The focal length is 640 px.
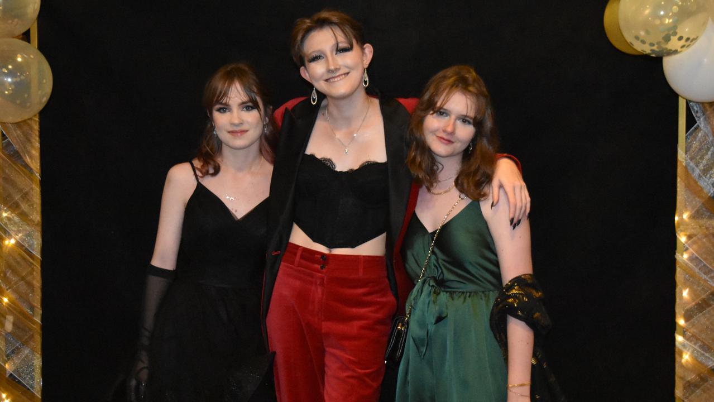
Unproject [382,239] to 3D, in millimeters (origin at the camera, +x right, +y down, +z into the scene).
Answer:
(96, 149, 2469)

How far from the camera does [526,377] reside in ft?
6.93

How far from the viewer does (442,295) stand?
7.22ft

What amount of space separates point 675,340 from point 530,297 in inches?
55.4

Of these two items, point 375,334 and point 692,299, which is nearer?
point 375,334

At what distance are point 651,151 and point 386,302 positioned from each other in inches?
59.7

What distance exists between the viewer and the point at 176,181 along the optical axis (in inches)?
101

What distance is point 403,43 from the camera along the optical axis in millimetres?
3025

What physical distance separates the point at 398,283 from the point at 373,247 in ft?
0.55

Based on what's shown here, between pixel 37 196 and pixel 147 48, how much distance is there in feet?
2.87

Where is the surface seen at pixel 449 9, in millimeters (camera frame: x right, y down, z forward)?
(430, -889, 2986)

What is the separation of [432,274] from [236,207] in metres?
0.85

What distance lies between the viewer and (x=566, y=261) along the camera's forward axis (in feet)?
10.2

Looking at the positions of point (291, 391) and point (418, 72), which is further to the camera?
point (418, 72)

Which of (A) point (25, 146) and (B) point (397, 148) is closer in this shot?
(B) point (397, 148)

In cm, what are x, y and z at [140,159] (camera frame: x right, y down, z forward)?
(-108, -20, 320)

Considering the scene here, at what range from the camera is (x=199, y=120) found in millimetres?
3184

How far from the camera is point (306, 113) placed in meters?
2.63

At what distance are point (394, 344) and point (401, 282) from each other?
0.81ft

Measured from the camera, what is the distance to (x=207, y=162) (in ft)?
8.55

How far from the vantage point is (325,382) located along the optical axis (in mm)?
2475
